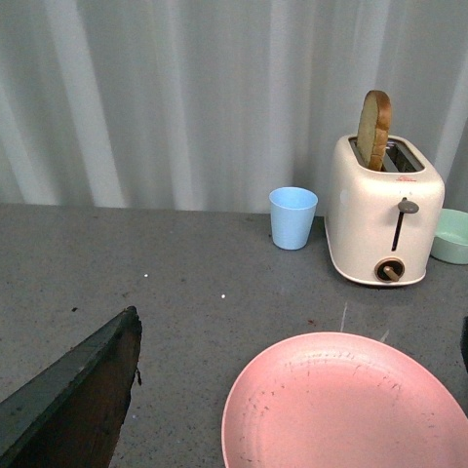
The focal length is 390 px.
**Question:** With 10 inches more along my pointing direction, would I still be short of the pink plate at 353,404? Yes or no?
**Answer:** No

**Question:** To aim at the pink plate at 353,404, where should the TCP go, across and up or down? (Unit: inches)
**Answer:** right by 3.3 / down by 11.0

